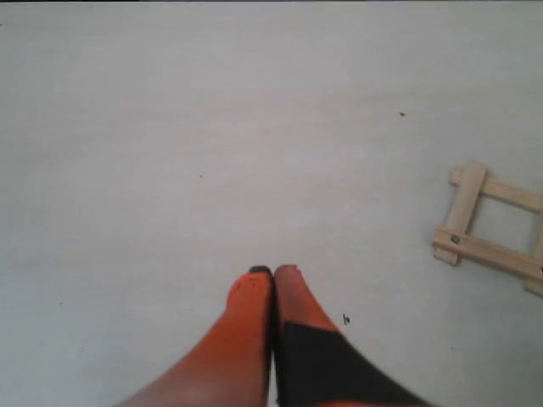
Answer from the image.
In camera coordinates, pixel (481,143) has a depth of 0.436 metres.
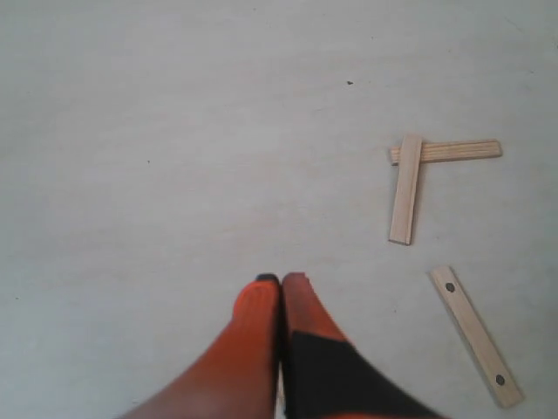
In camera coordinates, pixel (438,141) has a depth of 0.436 metres.
